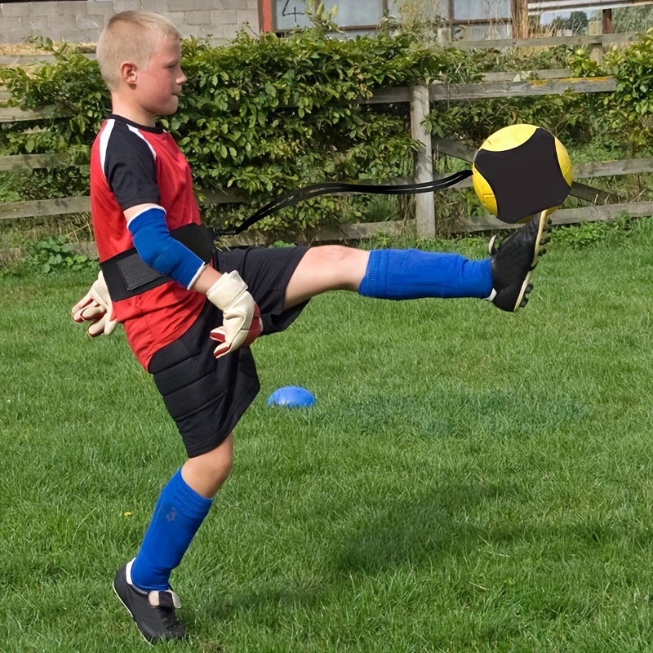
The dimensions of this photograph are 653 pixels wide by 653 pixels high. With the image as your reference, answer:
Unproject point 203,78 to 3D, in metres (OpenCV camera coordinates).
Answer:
(-1.21, -2.45, 20.03)

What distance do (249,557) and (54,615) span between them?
103cm

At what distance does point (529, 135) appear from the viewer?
711 cm

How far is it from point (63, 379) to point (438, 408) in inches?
117

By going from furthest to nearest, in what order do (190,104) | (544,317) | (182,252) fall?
1. (190,104)
2. (544,317)
3. (182,252)

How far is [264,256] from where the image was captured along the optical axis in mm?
6621

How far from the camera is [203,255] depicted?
6.39 m

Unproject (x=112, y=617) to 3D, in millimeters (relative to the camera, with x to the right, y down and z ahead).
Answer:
(-764, 1038, 7227)

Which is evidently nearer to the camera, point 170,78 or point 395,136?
point 170,78

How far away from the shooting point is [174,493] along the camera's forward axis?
655cm

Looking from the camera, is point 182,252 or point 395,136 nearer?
point 182,252

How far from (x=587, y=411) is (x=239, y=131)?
389 inches

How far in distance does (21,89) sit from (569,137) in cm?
640

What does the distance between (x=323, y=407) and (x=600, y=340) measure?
295cm

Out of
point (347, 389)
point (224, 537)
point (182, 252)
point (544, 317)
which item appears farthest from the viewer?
point (544, 317)

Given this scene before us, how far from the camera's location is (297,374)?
1337cm

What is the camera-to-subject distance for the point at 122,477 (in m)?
9.86

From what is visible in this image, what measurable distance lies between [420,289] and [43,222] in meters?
14.9

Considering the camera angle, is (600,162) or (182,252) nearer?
(182,252)

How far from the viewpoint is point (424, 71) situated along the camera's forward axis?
21172 millimetres

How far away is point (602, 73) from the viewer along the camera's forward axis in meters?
22.2

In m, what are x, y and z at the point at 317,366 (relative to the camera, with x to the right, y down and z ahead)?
(-0.06, 0.27, 13.63)

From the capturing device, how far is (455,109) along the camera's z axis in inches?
849
